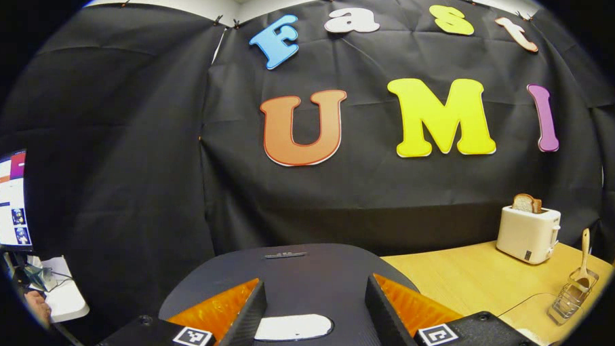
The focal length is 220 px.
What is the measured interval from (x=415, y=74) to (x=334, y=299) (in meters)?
0.722

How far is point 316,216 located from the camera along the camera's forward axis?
65.5cm

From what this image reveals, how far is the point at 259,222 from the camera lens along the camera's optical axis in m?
0.733

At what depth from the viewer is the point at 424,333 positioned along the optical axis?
5.4 cm

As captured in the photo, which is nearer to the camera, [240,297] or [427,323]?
[427,323]

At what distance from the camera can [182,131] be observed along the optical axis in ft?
2.455

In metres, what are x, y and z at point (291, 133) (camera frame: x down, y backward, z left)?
(-0.147, -0.702, 0.054)

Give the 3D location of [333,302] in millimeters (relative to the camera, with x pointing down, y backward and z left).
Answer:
(112, -136, -19)

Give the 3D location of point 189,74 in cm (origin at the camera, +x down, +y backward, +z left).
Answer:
(-50.9, -75.8, 52.6)

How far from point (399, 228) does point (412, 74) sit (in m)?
0.565

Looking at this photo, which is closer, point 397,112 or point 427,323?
point 427,323

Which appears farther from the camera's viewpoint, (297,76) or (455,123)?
(297,76)

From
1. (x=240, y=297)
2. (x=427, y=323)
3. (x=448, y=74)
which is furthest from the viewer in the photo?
(x=448, y=74)

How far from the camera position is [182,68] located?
0.724 meters

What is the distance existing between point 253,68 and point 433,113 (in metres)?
0.726

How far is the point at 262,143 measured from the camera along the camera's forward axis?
728 millimetres

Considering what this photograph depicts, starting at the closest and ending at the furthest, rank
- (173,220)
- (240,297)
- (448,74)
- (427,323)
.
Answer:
(427,323) < (240,297) < (448,74) < (173,220)

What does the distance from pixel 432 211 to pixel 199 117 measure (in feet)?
3.148

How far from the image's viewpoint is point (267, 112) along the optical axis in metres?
0.743

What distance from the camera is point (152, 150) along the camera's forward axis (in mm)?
648

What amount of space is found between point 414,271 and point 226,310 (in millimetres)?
531

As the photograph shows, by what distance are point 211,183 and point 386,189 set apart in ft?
2.095

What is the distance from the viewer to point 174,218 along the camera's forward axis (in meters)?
0.692
